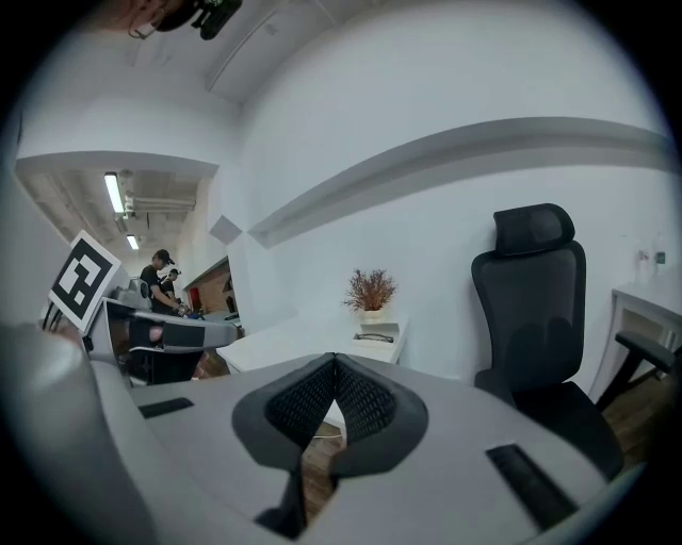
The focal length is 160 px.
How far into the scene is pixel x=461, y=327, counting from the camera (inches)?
Depth: 23.2 inches.
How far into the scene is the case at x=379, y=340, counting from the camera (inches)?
Depth: 20.5 inches.
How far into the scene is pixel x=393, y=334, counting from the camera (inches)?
Depth: 20.5 inches.
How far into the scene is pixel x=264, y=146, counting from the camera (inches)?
Depth: 36.2 inches.
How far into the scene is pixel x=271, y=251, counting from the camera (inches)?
Depth: 47.5 inches.
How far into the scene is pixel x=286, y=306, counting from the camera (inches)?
Depth: 46.5 inches.
